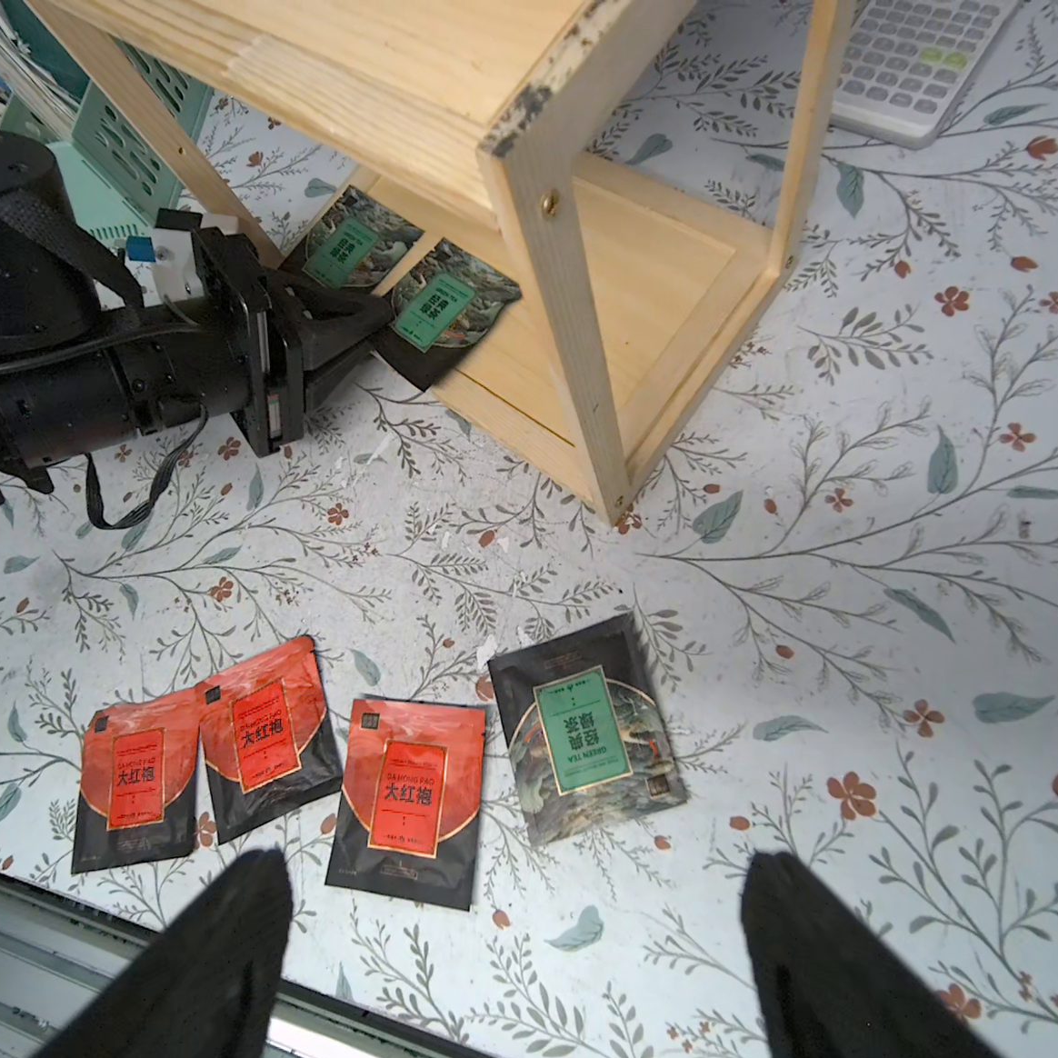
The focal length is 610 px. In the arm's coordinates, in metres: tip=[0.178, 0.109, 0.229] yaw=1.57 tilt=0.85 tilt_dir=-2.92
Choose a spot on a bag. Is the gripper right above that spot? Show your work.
Bag: pixel (412, 778)
Where the gripper would land: (637, 814)
Error right in the picture ≈ -0.117 m
Error up in the picture ≈ 0.015 m
Picture right, in the arm's axes = (cos(yaw), sin(yaw)) = (cos(1.57), sin(1.57)) = (0.001, 1.000)
Picture up, in the arm's axes = (-sin(yaw), cos(yaw)) = (-1.000, 0.001)
Move = error right × picture right + error up × picture up = -0.117 × (0.001, 1.000) + 0.015 × (-1.000, 0.001) = (-0.015, -0.117) m
Goal = tip + move = (0.178, 0.109) + (-0.015, -0.117) = (0.163, -0.008) m
Length of the move = √((-0.015)² + (-0.117)²) = 0.118 m
Lined up (within 0.02 m)? 0.118 ≥ 0.02, so no
